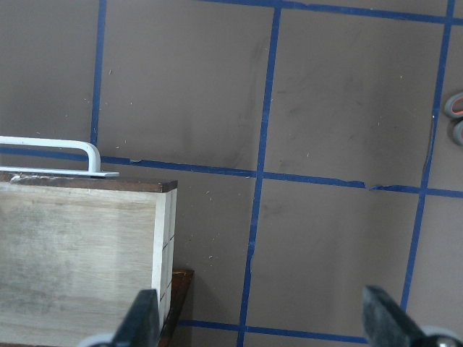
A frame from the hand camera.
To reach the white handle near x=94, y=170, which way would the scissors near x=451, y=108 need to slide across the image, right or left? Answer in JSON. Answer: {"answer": "left"}
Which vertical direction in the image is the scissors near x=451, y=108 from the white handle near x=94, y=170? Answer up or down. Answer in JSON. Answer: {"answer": "up"}
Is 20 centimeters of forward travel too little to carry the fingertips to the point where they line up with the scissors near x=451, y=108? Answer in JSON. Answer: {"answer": true}
